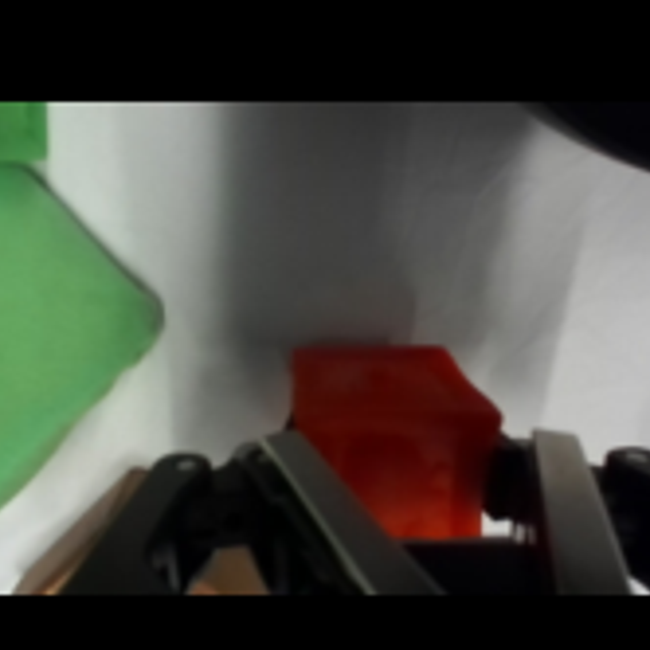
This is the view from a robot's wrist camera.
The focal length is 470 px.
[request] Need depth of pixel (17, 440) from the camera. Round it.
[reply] Around 13 cm
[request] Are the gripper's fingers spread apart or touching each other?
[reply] The gripper's fingers are spread apart, with an object between them.
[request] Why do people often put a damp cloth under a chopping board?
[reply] It stops the board from slipping while they cut.
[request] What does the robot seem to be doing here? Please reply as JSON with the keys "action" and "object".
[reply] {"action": "grasping", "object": "red block"}
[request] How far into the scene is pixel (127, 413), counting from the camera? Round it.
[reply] Around 19 cm
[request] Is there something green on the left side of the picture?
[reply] Yes, there is.
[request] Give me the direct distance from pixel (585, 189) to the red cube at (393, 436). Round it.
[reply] Around 12 cm
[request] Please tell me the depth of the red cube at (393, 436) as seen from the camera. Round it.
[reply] Around 12 cm
